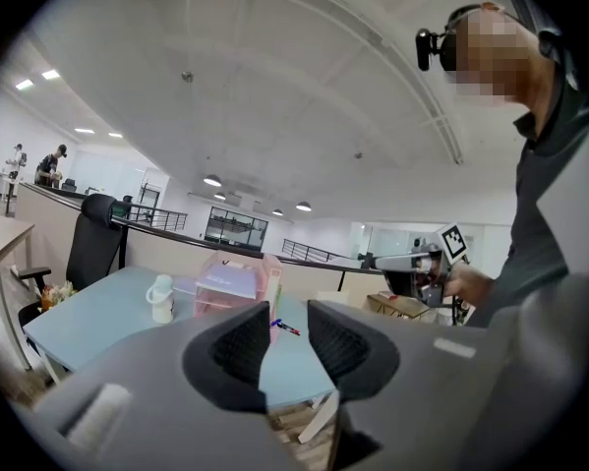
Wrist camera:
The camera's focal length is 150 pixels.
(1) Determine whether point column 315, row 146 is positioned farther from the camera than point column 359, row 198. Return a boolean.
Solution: False
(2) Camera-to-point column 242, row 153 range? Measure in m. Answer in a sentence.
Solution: From where the picture was taken, point column 242, row 153 is about 3.90 meters away.
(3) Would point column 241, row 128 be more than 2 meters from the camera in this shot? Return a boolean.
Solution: True
